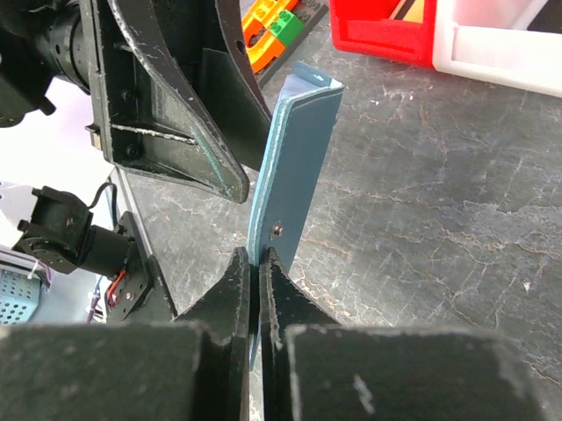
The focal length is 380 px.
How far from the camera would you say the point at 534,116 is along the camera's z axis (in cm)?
23.3

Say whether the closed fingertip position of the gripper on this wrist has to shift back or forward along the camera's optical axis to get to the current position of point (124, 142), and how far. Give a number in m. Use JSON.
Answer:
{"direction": "forward", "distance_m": 0.048}

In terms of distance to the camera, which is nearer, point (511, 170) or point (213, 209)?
point (511, 170)

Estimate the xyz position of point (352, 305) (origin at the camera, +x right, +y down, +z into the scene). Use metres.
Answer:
(0.049, 0.066, 0.265)

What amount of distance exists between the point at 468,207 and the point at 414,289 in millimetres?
61

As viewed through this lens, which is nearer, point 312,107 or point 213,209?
point 312,107

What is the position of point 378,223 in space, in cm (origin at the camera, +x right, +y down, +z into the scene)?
(7.0, 0.9, 27.7)

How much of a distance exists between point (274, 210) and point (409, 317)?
0.150 m

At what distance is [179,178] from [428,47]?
189 millimetres

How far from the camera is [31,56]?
0.245 meters

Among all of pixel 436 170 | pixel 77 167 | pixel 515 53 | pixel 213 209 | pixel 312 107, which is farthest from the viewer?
pixel 77 167

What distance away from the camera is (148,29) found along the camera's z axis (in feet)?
0.542

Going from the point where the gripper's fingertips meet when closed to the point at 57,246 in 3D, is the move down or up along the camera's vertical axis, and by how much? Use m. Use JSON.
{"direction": "down", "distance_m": 0.027}

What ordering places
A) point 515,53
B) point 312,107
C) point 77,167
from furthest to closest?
point 77,167
point 515,53
point 312,107

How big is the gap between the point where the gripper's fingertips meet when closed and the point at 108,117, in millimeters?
108

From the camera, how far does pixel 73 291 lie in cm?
65.3

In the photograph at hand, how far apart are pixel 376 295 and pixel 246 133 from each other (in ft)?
0.446

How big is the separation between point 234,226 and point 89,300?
0.343 metres

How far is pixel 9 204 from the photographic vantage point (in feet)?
1.350

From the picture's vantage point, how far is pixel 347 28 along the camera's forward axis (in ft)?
1.095

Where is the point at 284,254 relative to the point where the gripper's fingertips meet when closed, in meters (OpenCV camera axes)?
(0.011, 0.000, -0.001)

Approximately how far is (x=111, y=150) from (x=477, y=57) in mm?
219

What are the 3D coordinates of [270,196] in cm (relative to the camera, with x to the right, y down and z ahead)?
(-0.3, -0.4, 12.0)

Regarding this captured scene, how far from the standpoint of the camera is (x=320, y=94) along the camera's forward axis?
0.123 meters

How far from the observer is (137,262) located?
0.502m

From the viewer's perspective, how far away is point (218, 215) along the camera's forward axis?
16.90 inches
